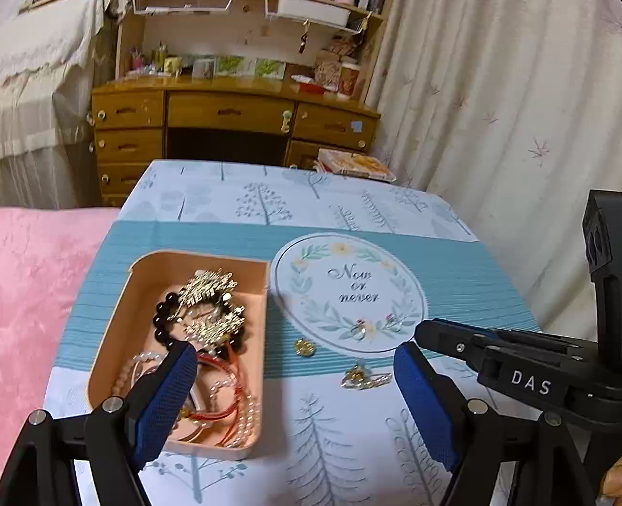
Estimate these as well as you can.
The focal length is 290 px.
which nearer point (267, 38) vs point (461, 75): Point (461, 75)
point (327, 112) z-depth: 1.059 metres
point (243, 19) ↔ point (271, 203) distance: 1.337 metres
